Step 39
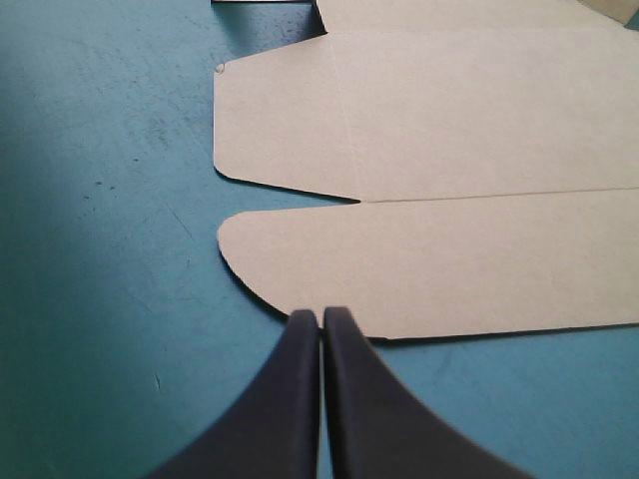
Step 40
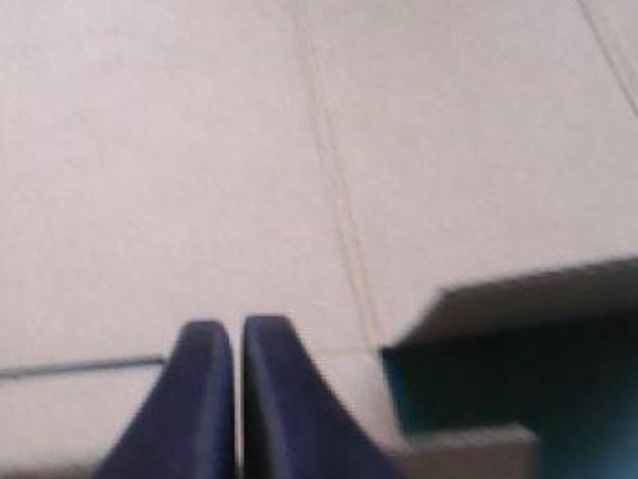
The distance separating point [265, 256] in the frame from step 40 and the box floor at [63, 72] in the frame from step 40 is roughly 4.0 in.
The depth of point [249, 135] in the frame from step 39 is 14.5 in.
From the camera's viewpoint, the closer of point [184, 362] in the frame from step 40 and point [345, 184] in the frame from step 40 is point [184, 362] in the frame from step 40.
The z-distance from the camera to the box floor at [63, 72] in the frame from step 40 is 12.6 in.
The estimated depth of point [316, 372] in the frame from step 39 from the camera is 3.8 in.
